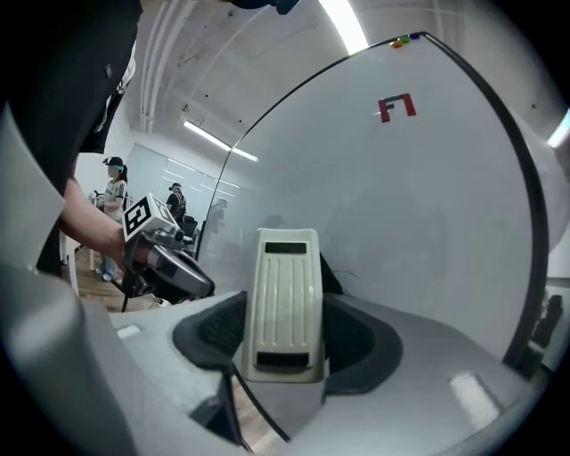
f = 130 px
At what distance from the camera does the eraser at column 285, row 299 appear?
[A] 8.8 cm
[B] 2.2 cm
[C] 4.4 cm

A

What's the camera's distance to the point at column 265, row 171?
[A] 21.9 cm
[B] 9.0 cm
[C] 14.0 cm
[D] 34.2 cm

D

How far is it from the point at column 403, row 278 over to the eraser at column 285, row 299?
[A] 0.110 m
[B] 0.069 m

A

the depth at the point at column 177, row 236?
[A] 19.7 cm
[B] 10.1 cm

A

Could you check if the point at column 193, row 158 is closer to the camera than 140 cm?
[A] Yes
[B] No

B

